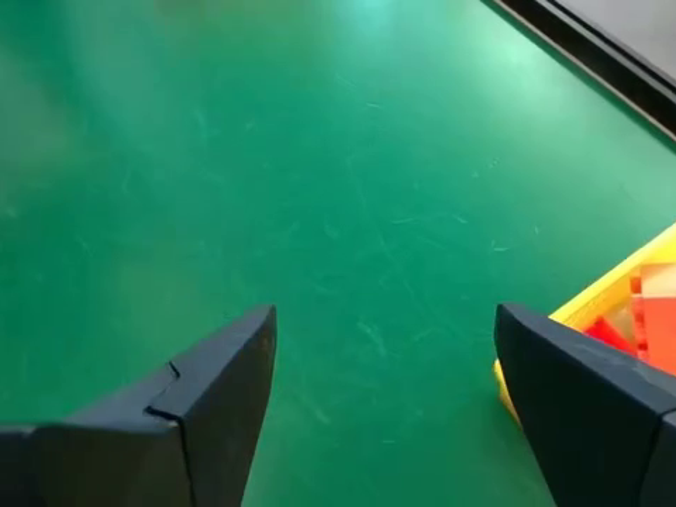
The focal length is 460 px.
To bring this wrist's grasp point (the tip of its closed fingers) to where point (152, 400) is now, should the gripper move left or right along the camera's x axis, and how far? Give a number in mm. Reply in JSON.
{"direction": "left", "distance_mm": 40}

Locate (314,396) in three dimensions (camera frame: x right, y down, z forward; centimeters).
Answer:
(-1.2, 7.5, 24.3)

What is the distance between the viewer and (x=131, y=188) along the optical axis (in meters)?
0.311

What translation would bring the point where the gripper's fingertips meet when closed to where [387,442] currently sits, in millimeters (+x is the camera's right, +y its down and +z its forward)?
(11, 77, 122)

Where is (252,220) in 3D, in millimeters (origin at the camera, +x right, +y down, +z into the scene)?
(-54, -21, 295)

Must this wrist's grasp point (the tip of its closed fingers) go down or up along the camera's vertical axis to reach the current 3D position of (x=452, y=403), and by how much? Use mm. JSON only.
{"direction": "down", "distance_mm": 60}

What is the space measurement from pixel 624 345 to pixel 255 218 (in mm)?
216

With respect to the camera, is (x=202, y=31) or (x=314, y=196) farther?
(x=202, y=31)

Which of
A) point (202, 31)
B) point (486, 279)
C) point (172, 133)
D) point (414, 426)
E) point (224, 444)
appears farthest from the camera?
point (202, 31)

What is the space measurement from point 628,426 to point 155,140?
1.094 ft

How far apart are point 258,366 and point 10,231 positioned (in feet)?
0.941

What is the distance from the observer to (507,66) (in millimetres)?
352

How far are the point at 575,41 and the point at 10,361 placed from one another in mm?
444

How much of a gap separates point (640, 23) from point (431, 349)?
13.43 inches

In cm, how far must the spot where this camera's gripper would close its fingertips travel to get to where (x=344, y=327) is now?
15.4

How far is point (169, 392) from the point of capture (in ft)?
0.217

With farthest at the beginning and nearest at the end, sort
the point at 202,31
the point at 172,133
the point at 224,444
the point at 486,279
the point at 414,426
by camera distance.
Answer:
the point at 202,31 → the point at 172,133 → the point at 486,279 → the point at 414,426 → the point at 224,444

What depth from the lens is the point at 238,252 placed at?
0.285 m

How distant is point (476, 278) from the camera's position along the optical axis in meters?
0.271

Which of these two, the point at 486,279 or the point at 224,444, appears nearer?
the point at 224,444

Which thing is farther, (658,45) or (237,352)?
(658,45)

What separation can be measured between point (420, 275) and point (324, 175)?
0.095 m

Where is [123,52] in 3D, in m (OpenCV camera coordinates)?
(-0.173, -0.162, 0.374)

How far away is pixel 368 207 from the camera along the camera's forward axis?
0.297 m

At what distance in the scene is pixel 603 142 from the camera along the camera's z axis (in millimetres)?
313

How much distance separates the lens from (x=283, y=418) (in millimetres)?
239

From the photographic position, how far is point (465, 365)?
24.7 centimetres
